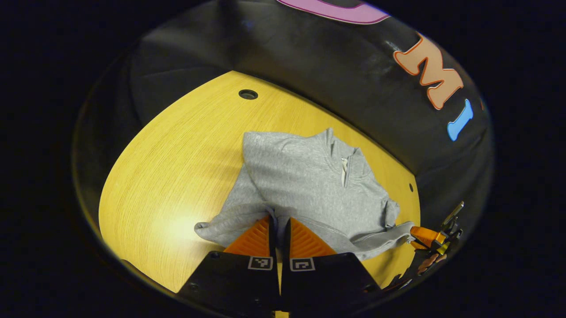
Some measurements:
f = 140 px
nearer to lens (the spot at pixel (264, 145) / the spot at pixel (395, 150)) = spot at pixel (264, 145)
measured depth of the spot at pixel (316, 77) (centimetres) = 30.4
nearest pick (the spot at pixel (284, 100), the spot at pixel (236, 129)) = spot at pixel (236, 129)
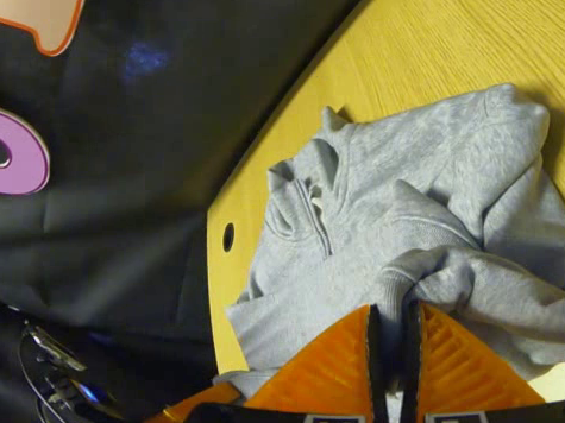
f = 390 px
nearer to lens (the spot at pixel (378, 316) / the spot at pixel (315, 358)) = spot at pixel (315, 358)
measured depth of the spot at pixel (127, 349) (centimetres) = 91.9
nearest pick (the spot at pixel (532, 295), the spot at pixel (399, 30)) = spot at pixel (532, 295)
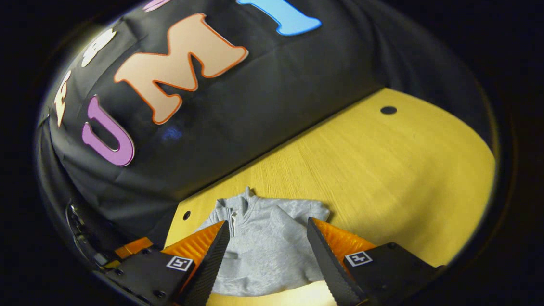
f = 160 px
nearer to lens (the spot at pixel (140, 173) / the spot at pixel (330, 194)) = spot at pixel (330, 194)
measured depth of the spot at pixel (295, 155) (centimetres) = 48.4
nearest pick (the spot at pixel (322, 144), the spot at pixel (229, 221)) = spot at pixel (229, 221)
